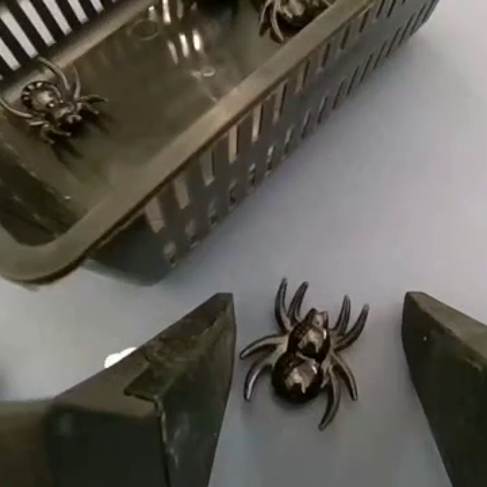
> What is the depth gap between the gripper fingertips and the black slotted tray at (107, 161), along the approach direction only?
around 1.4 inches
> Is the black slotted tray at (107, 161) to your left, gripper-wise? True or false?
true
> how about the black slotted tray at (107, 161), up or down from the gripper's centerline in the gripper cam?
up
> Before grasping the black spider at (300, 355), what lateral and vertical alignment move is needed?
0.2 inches to the left, 0.2 inches down
